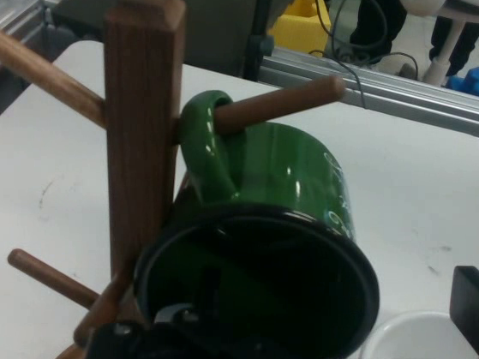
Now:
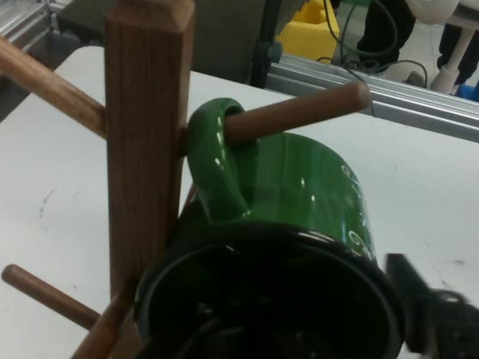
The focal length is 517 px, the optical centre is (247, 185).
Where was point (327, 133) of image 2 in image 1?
[318, 124]
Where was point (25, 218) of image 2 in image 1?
[24, 209]
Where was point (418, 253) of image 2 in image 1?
[406, 239]
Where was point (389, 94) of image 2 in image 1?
[379, 86]
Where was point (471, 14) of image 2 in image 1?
[462, 7]
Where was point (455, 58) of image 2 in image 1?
[446, 50]
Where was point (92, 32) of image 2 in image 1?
[86, 26]
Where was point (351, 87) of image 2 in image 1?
[329, 80]
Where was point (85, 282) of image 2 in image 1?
[84, 270]
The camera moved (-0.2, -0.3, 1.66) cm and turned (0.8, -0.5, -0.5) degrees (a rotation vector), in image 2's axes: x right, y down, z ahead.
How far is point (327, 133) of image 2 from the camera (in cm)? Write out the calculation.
Same point in image 1: (318, 124)
Lens distortion: small
With the camera's turn undone = (318, 124) rotated by (-0.8, 0.5, 0.5) degrees = (323, 132)
Disparity in x = 323 - 327 = -4 px, too small to triangulate
Estimated depth ≈ 68.1 cm
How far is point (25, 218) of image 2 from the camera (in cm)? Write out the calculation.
Same point in image 1: (24, 209)
Lens distortion: small
With the camera's turn undone = (24, 209) rotated by (-0.8, 0.5, 0.5) degrees = (29, 214)
Disparity in x = 29 - 25 = 4 px, too small to triangulate
Estimated depth ≈ 49.3 cm
